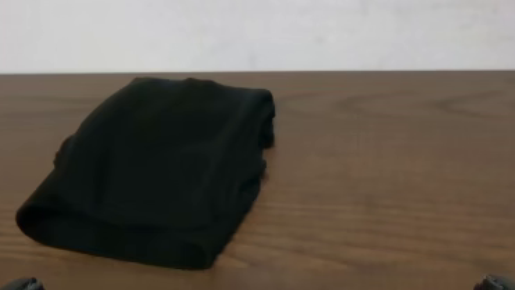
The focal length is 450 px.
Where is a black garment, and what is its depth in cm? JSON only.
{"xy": [142, 200], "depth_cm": 33.6}
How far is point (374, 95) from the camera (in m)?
0.547
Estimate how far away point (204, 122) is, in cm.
40.0
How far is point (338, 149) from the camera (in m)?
0.449
